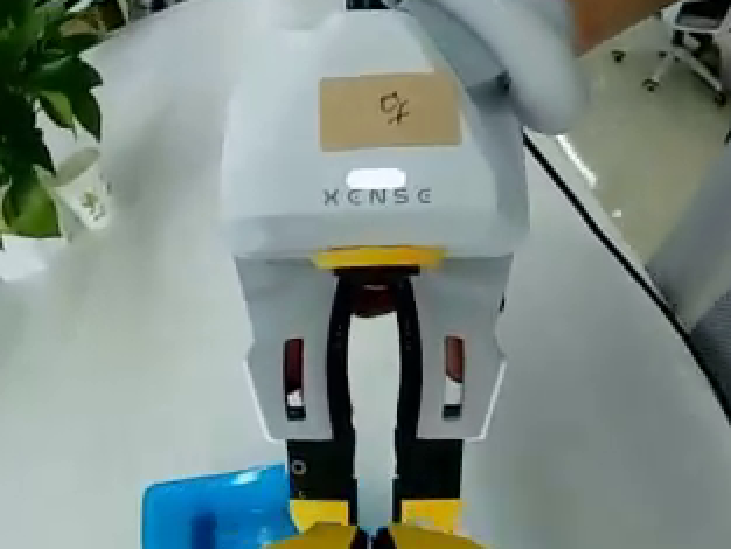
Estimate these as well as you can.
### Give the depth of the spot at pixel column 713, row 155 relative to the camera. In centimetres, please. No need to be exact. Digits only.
155

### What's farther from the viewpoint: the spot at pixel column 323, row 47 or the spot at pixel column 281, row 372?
spot at pixel column 281, row 372

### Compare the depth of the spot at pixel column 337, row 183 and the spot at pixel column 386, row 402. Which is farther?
spot at pixel column 386, row 402

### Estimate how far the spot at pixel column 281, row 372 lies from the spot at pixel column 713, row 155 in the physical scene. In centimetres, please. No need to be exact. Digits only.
203

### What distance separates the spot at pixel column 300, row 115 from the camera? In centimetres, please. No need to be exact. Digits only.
9

